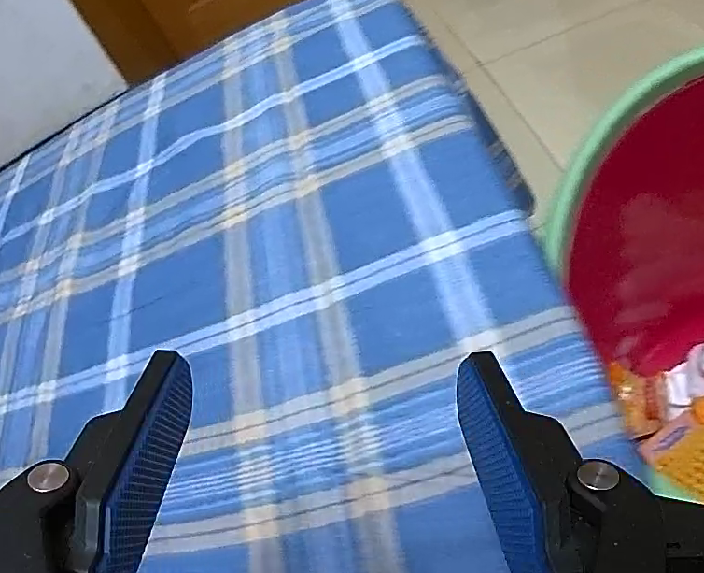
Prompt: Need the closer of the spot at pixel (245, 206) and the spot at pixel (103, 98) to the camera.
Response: spot at pixel (245, 206)

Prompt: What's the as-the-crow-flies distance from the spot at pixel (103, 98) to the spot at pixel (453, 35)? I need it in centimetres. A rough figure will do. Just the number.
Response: 105

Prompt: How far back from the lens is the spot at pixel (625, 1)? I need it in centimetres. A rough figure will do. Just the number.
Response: 116

